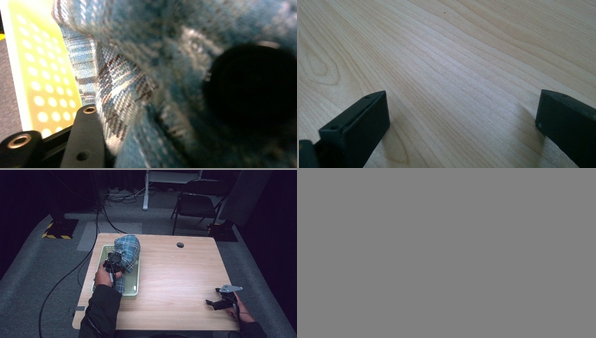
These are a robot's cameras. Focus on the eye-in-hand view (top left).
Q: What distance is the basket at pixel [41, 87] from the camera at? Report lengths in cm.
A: 14.5 cm, roughly.
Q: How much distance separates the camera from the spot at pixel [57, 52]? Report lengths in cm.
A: The camera is 19.4 cm from the spot at pixel [57, 52].
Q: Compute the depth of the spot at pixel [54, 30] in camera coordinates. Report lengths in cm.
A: The depth is 20.2 cm.
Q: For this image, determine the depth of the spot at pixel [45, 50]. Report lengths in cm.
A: It's about 17.4 cm away.
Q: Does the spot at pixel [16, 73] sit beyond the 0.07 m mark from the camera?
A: Yes
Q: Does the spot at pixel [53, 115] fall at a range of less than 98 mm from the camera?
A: No
